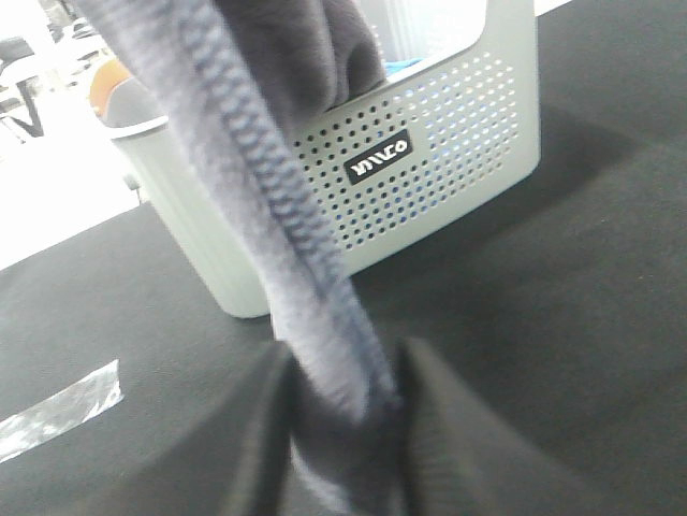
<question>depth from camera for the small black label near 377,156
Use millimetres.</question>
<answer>Close to 361 millimetres.</answer>
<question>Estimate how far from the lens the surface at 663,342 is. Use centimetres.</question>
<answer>The depth is 31.2 centimetres.</answer>
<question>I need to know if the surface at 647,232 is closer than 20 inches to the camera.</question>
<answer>Yep</answer>
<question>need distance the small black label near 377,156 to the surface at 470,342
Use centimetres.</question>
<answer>approx 13.7 centimetres</answer>
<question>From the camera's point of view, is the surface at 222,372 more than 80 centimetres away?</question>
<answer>Nope</answer>
